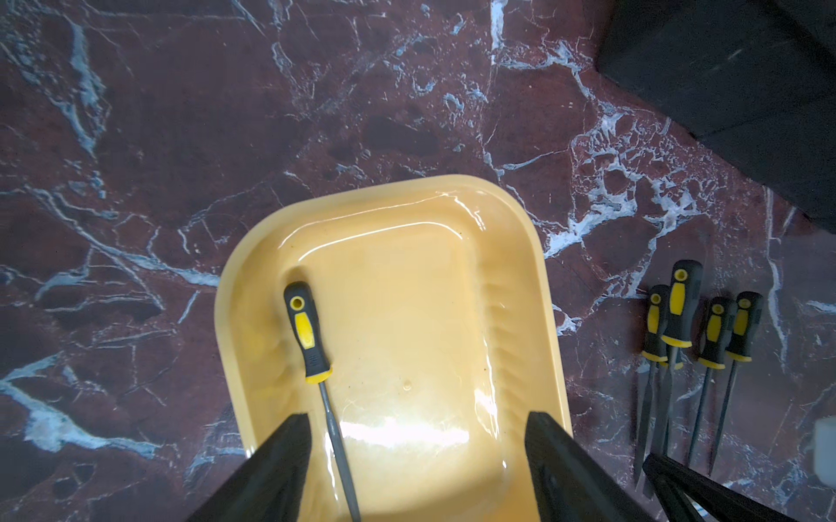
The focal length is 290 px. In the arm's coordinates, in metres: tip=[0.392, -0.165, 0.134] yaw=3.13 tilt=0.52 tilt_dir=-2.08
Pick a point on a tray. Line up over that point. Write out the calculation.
Tray: pixel (416, 258)
Spot straight below the gripper: (375, 334)
Gap right in the picture ~ 0.029 m
Gap up in the picture ~ 0.049 m
Picture right, in the arm's axes = (cos(yaw), sin(yaw)) = (cos(3.13), sin(3.13)) = (-1.000, 0.012)
Picture up, in the arm's axes = (-sin(yaw), cos(yaw)) = (-0.012, -1.000)
Move = gap right * picture right + gap up * picture up = 0.029 * (-1.000, 0.012) + 0.049 * (-0.012, -1.000) = (-0.030, -0.049) m
Goal = tip + move = (0.392, -0.165) + (-0.030, -0.049) = (0.362, -0.214) m
Distance to move = sqrt((-0.030)**2 + (-0.049)**2) = 0.057 m
Lined up before moving (within 0.02 m)? 0.057 >= 0.02, so no
